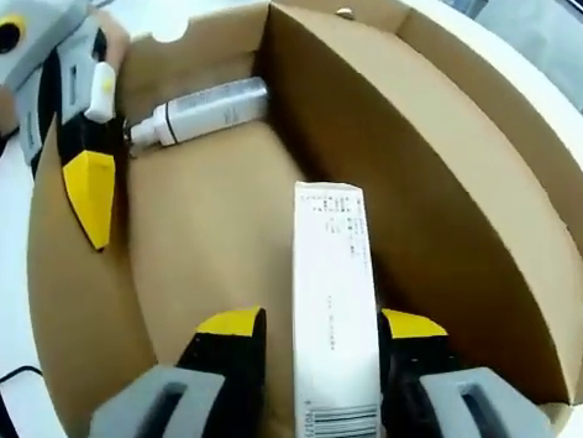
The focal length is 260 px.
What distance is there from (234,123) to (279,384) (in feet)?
0.596

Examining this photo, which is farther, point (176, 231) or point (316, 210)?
point (176, 231)

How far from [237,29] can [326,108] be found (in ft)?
0.316

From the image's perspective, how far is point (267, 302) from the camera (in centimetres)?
14.1

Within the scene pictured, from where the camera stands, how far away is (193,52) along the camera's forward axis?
0.149m

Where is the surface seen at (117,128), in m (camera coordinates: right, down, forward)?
(-0.131, -0.064, 0.154)

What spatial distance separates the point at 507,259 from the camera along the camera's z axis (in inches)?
2.60

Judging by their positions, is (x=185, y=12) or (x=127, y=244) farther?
(x=185, y=12)

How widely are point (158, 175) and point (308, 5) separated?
175 millimetres

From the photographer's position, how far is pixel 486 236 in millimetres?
73

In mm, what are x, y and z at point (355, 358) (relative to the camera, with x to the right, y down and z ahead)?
(20, 46, 75)

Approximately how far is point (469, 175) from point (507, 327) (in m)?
0.064

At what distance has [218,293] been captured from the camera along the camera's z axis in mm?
141

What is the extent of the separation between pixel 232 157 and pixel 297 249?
0.115 m

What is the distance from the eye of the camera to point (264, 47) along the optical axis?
6.69 inches

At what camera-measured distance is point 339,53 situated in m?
0.109

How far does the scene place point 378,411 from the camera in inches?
2.55

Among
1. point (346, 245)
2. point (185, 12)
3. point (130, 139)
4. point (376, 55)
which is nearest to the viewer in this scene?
point (346, 245)

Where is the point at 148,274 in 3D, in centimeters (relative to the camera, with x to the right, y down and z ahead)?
(-8.8, 3.5, 14.2)

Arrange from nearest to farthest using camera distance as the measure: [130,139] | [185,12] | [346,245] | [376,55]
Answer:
[346,245] → [376,55] → [130,139] → [185,12]

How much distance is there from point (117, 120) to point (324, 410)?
0.693ft

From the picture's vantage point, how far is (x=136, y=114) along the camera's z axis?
164mm
